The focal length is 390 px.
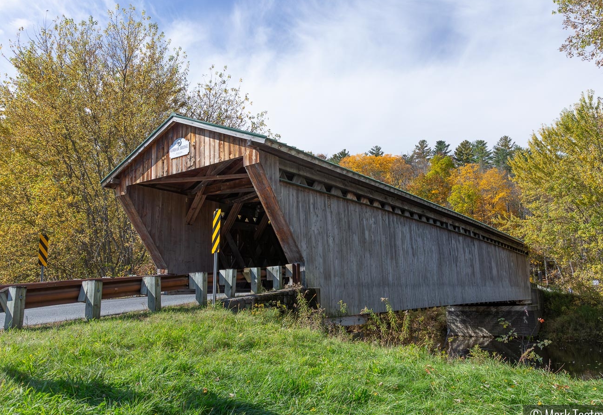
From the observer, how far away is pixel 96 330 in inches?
174

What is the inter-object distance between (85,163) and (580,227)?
62.6ft

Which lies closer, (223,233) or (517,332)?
(223,233)

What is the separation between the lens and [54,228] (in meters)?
13.9

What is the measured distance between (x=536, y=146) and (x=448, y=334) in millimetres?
9985

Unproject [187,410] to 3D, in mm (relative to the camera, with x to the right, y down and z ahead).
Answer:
(-775, 1378, 2682)

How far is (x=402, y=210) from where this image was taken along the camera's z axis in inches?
422

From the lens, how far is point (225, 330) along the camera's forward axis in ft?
15.8

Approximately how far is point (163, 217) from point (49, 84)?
8111 millimetres

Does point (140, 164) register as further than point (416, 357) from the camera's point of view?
Yes

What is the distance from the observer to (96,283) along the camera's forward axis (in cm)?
543

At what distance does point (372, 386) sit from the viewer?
11.6 feet

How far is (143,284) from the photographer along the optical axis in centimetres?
611

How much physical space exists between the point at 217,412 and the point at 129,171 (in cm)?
780

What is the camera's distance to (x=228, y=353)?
4.05 meters

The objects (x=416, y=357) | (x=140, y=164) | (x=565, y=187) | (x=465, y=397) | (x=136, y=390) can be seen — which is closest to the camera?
(x=136, y=390)

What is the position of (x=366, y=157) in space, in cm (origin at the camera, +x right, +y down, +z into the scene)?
(635, -488, 3850)

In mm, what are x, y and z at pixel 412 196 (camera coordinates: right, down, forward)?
(2951, -291, 10390)

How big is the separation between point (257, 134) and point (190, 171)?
3016 millimetres

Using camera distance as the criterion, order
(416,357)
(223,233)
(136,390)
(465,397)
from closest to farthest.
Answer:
(136,390) → (465,397) → (416,357) → (223,233)

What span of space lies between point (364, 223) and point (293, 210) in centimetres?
245

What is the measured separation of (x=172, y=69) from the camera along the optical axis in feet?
54.9
